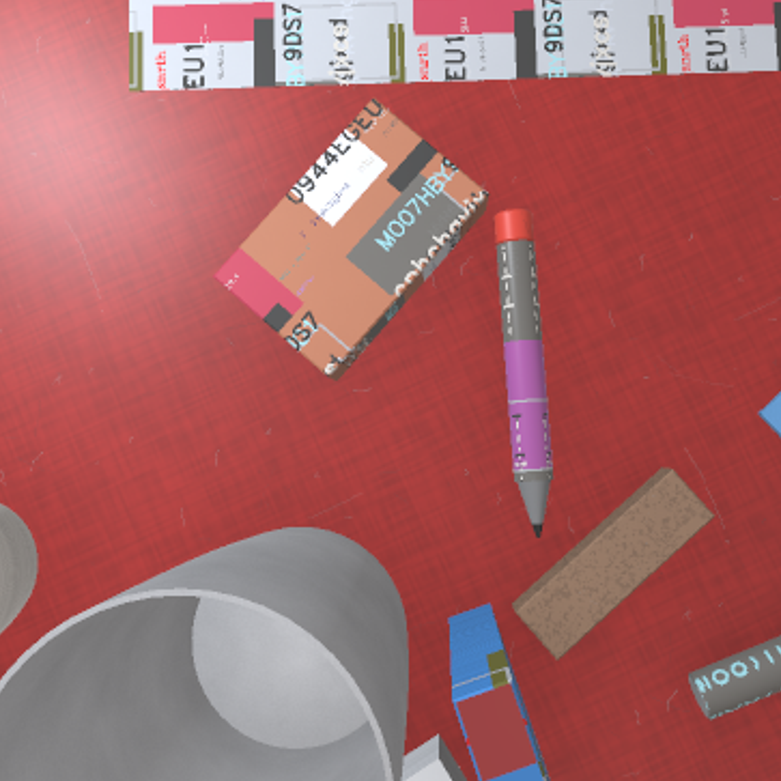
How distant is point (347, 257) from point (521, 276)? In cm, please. 7
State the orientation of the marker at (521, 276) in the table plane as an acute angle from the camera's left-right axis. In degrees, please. 86
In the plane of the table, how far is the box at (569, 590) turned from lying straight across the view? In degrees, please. 41
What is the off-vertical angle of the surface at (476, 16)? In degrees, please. 90
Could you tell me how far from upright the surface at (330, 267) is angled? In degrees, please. 90
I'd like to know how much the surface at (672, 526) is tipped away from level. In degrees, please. 0
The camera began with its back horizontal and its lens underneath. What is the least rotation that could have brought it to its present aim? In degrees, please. 4
